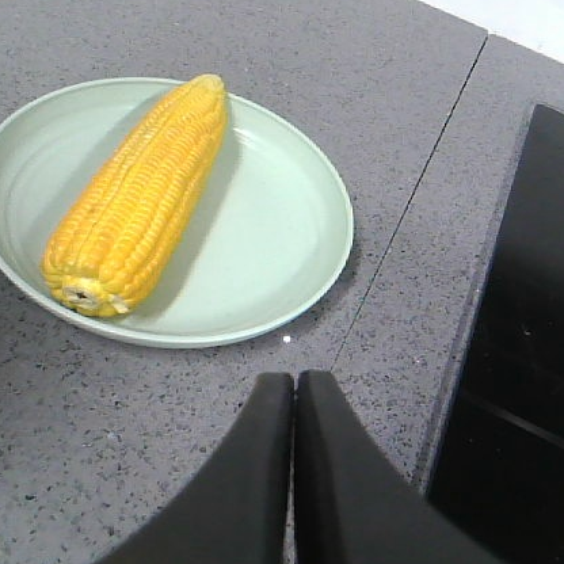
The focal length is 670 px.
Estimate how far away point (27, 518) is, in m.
0.245
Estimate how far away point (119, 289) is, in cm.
29.5
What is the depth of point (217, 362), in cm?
30.7
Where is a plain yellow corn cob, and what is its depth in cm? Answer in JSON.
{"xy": [110, 248], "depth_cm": 29.6}
